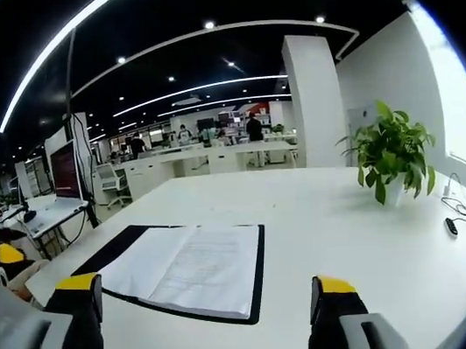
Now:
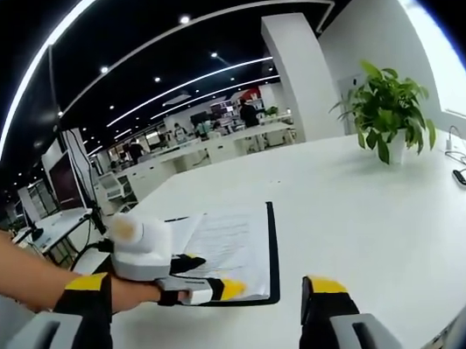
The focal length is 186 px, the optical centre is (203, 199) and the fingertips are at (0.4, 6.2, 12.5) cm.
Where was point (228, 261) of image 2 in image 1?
[214, 276]
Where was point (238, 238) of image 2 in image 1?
[227, 256]
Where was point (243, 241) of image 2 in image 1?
[231, 260]
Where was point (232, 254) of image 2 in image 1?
[219, 271]
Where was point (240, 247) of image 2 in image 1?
[228, 265]
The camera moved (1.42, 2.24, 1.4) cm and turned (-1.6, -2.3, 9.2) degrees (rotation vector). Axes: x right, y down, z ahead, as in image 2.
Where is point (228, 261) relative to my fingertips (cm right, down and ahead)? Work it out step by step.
In image 1: (214, 276)
Lens distortion: small
With the camera's turn undone = (214, 276) rotated by (1.6, 2.3, -9.2) degrees = (233, 267)
Disparity in y = 267 - 261 = 6 px, too small to triangulate
Depth by eye ≈ 32.4 cm
Right of the camera ≈ 4.6 cm
Down from the camera ≈ 11.3 cm
From the fingertips = (right, down, depth) - fingertips = (4.6, 11.3, 32.4) - (0.4, 6.2, 12.5) = (4.2, 5.1, 19.9) cm
Between the fingers? no
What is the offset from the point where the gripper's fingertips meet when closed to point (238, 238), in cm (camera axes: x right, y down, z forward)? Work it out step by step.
In image 1: (227, 256)
Lens distortion: small
With the camera's turn undone = (227, 256) rotated by (1.6, 2.3, -9.2) degrees = (243, 246)
Disparity in y = 246 - 238 = 8 px, too small to triangulate
Depth by eye ≈ 37.8 cm
Right of the camera ≈ 7.4 cm
Down from the camera ≈ 8.1 cm
From the fingertips = (right, down, depth) - fingertips = (7.4, 8.1, 37.8) - (0.4, 6.2, 12.5) = (7.0, 1.9, 25.3) cm
Between the fingers? no
